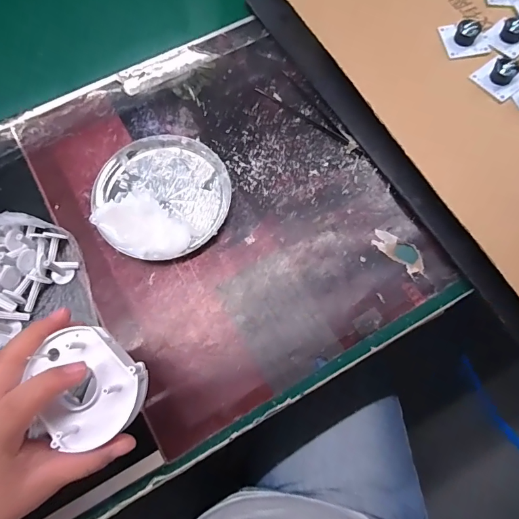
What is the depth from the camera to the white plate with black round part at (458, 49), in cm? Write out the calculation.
Edge pixels: (443, 45), (483, 34)
True span parallel to the image plane ≈ 4.2 cm
Apparent span = √((483 − 443)² + (45 − 34)²) = 41 px
Focal length ≈ 380 px
Depth = focal length × true span ÷ apparent span = 380 × 4.2 ÷ 41 = 38.9 cm
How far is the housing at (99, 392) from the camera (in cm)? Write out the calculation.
Edge pixels: (83, 325), (83, 452)
True span parallel to the image plane ≈ 7.7 cm
Apparent span = 452 − 325 = 127 px
Depth = focal length × true span ÷ apparent span = 380 × 7.7 ÷ 127 = 23.0 cm
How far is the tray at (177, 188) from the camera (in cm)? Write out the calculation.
Edge pixels: (108, 159), (222, 224)
True span parallel to the image plane ≈ 12.3 cm
Apparent span = √((222 − 108)² + (224 − 159)²) = 131 px
Depth = focal length × true span ÷ apparent span = 380 × 12.3 ÷ 131 = 35.7 cm
